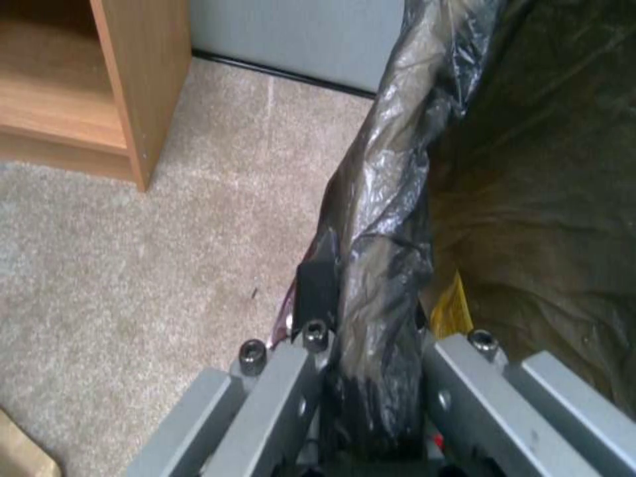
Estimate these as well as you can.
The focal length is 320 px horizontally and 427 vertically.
Depth of the spot at (x=128, y=342) from the viewer? Give it in m. Leave out the unit.
0.436
Find the distance between the spot at (x=83, y=168) and the camera. Give it in m. Leave out the unit.
0.529
Relative to the camera, is the spot at (x=65, y=205) nearer than the spot at (x=344, y=71)? Answer yes or no.
Yes.
How far off is the spot at (x=295, y=228) from whoever took this picture? Give it in m. Leave out the unit.
0.566
